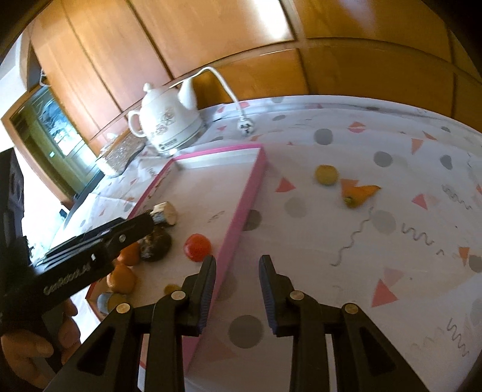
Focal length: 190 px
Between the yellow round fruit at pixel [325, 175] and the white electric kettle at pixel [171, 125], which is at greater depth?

The white electric kettle.

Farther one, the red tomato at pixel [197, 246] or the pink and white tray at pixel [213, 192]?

The pink and white tray.

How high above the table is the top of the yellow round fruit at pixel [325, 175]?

Roughly 0.017 metres.

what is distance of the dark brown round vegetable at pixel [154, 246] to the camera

Roughly 0.205 metres.

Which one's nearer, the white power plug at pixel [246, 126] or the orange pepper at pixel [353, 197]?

The orange pepper.

